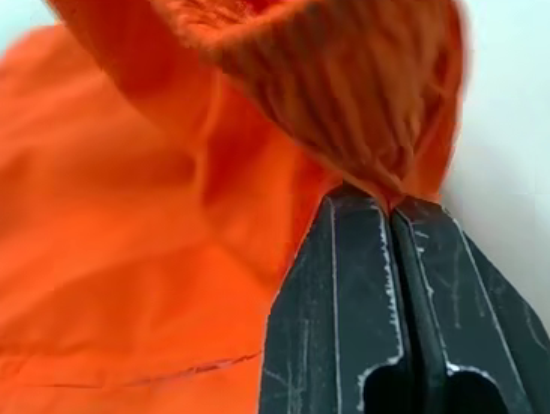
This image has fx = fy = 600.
I'm wondering how far the spot at pixel (x=487, y=270) is from the spot at pixel (x=483, y=179).
Options: 13.0 centimetres | 7.7 centimetres
Answer: 13.0 centimetres
Depth estimate for the spot at pixel (x=260, y=20), please.
Options: 10.4 centimetres | 6.4 centimetres
Answer: 6.4 centimetres
Tell me which of the spot at pixel (x=487, y=270) and the spot at pixel (x=483, y=179) is more distant from the lens.
Options: the spot at pixel (x=483, y=179) | the spot at pixel (x=487, y=270)
Answer: the spot at pixel (x=483, y=179)
Can you tell me whether the spot at pixel (x=93, y=390) or the spot at pixel (x=502, y=282) is closer to the camera?
Options: the spot at pixel (x=502, y=282) | the spot at pixel (x=93, y=390)
Answer: the spot at pixel (x=502, y=282)
Work out how far the spot at pixel (x=278, y=360) is from the camera's viewpoint.
Options: 6.2 centimetres | 9.8 centimetres
Answer: 6.2 centimetres
Range to the spot at pixel (x=432, y=292)?
Options: 13.7 centimetres | 29.2 centimetres | 3.0 centimetres | 6.5 centimetres
Answer: 6.5 centimetres
